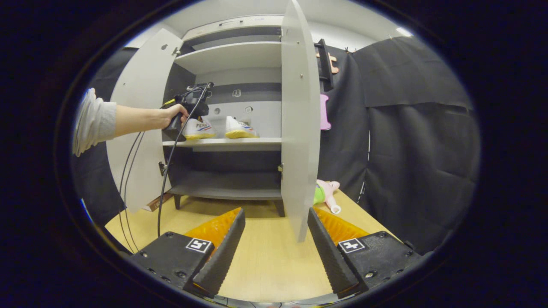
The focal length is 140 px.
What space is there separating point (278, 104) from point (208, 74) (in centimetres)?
47.3

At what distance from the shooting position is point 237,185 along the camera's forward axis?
510 millimetres

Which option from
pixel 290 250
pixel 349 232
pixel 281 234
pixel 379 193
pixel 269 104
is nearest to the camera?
pixel 349 232

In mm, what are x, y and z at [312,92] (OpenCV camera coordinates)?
(49, -95, 155)

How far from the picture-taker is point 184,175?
1.843 feet

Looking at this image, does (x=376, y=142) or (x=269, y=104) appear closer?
(x=269, y=104)

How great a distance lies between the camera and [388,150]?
743 millimetres

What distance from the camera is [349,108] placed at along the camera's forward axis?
0.880 m

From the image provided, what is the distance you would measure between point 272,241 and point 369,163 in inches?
40.45

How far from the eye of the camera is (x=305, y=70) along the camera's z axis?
6.25 inches

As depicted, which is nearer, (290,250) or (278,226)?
(290,250)

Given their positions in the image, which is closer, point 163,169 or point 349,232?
point 349,232

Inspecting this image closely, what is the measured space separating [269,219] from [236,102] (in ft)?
2.093

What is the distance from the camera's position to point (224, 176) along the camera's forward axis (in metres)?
0.593

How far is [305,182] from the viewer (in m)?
0.191

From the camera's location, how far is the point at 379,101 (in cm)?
69.9

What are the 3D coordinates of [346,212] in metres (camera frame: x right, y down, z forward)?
(0.325, 0.287, 0.518)

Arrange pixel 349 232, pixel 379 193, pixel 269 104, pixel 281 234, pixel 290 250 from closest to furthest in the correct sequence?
pixel 349 232 → pixel 290 250 → pixel 281 234 → pixel 269 104 → pixel 379 193

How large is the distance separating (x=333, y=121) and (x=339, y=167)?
1.321 feet

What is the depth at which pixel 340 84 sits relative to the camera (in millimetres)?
841

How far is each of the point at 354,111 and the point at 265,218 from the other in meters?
1.018

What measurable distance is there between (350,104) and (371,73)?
39.6 cm

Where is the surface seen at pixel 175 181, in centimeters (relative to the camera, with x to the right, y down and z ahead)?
(-43.1, 11.7, 47.3)
